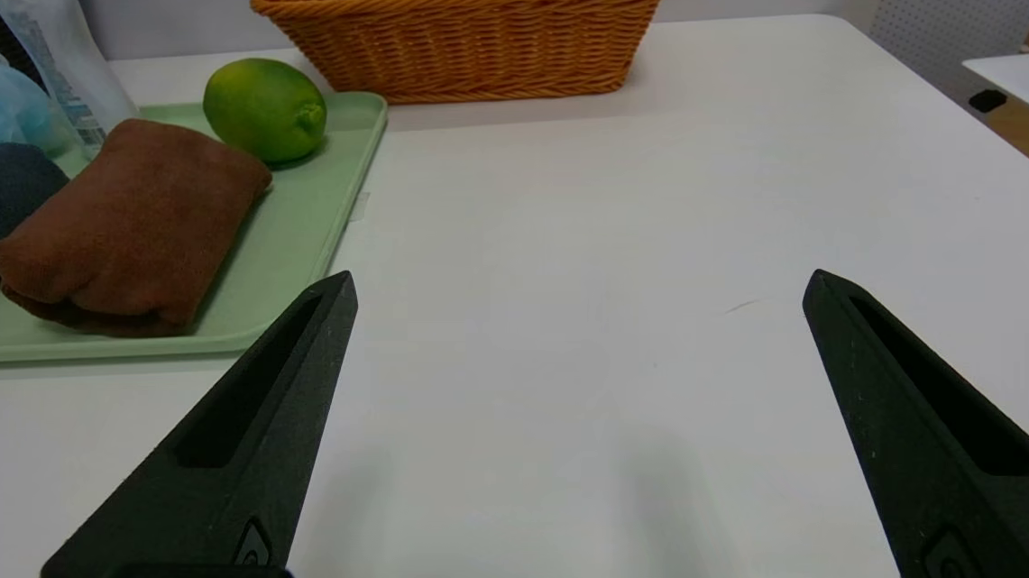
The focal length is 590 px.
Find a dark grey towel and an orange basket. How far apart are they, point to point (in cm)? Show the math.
Dark grey towel: at (4, 178), depth ≈ 30.3 cm
Orange basket: at (417, 43), depth ≈ 41.3 cm
Gap across the image ≈ 22.9 cm
Depth gap = 41.3 - 30.3 = 11.0 cm
Distance = √(gap across the image² + depth gap²) = √(22.9² + 11.0²) = 25.4 cm
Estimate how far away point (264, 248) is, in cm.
30.6
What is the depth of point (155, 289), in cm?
25.5
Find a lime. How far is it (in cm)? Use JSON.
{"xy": [264, 106], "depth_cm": 34.6}
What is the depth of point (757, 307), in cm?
26.0
